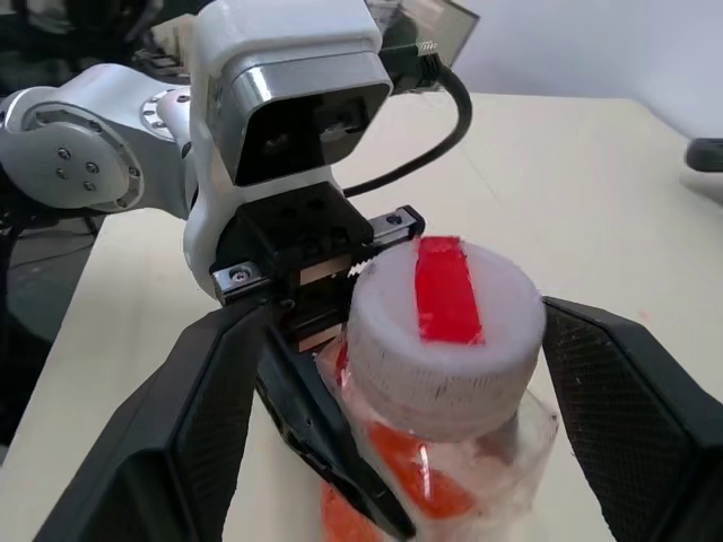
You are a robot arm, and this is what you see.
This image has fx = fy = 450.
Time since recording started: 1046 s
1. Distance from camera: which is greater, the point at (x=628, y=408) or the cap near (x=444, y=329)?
the cap near (x=444, y=329)
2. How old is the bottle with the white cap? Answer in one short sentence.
The photo can't show how old the bottle is.
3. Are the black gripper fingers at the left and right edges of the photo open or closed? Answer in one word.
Open
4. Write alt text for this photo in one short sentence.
A white robot arm holds a clear bottle with a white cap and a red strip on top, above a pale table.
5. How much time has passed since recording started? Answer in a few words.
1046 s
